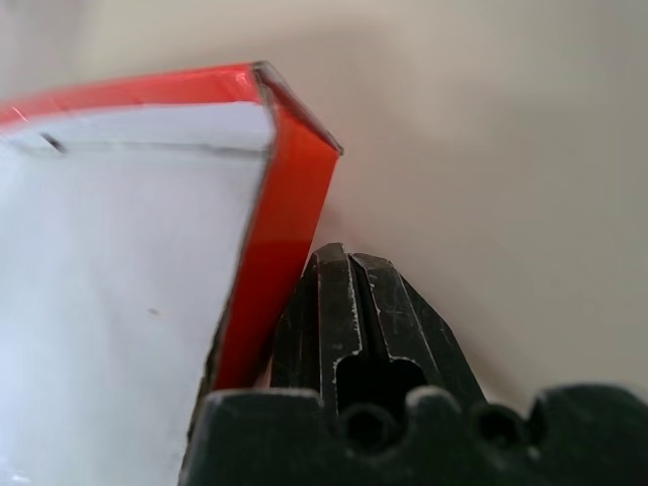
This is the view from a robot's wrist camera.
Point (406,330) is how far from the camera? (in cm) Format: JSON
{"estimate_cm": 6.7}
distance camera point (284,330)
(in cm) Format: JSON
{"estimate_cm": 6.8}
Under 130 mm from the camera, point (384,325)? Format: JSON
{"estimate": true}
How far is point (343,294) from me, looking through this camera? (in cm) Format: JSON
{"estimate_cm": 7.0}
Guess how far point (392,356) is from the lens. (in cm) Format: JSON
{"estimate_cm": 6.2}
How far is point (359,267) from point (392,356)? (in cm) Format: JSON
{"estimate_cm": 2.3}
